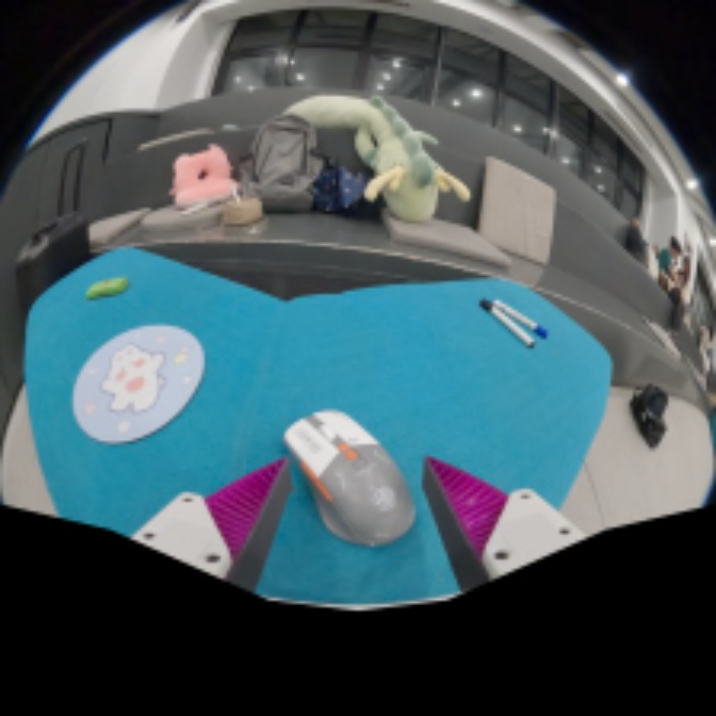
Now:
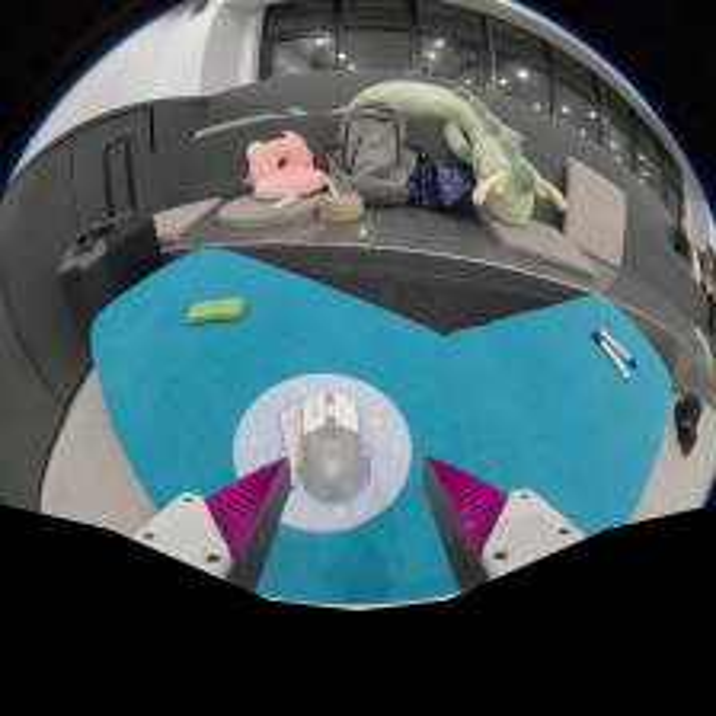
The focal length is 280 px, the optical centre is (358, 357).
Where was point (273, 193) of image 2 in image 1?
[189, 201]
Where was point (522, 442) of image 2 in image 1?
[338, 387]
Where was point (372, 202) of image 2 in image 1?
[275, 209]
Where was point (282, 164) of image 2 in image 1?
[203, 175]
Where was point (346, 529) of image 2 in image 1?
[125, 445]
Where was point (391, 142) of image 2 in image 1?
[298, 150]
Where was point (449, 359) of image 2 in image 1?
[277, 315]
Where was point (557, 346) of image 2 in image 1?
[424, 310]
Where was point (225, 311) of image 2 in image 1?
[110, 286]
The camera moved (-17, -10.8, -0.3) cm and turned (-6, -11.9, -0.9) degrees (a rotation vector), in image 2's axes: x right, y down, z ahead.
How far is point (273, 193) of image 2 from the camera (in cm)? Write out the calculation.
In image 1: (189, 201)
Lens distortion: too large to triangulate
Depth by eye ≈ 87.5 cm
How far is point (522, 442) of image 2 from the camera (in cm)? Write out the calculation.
In image 1: (338, 387)
Lens distortion: too large to triangulate
Depth by eye ≈ 30.1 cm
